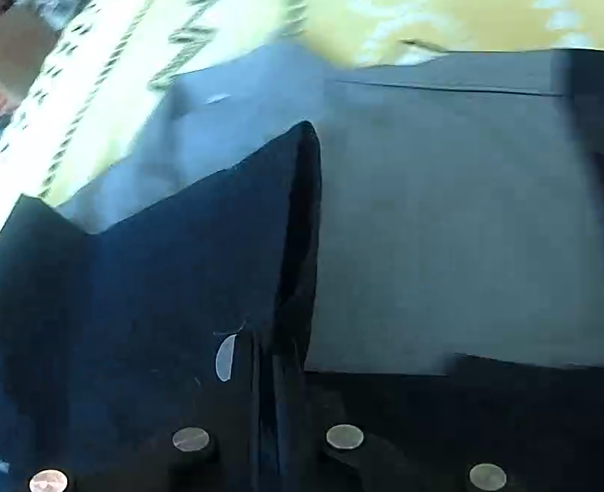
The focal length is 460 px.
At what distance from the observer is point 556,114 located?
170 millimetres

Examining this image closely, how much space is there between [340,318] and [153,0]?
660 mm

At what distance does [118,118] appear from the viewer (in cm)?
43.9

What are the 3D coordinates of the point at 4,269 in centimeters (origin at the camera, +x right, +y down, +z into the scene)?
(-20.2, 1.8, 26.7)

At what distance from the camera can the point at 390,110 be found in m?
0.23

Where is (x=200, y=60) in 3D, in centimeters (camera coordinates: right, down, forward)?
(-9.1, -16.9, 39.0)

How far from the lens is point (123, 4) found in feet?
2.46

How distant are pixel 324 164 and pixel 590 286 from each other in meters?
0.14

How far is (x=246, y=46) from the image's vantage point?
350 mm

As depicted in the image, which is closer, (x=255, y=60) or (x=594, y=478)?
(x=594, y=478)

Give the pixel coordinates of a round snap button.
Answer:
(225, 358)

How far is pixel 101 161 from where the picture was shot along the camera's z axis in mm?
410

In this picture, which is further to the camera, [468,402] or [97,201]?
[97,201]

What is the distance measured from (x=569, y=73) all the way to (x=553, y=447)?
156 mm

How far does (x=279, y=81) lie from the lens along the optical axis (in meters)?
0.28

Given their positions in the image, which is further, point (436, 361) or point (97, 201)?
point (97, 201)

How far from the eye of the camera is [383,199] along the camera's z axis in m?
0.20

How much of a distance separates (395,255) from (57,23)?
1.92 meters
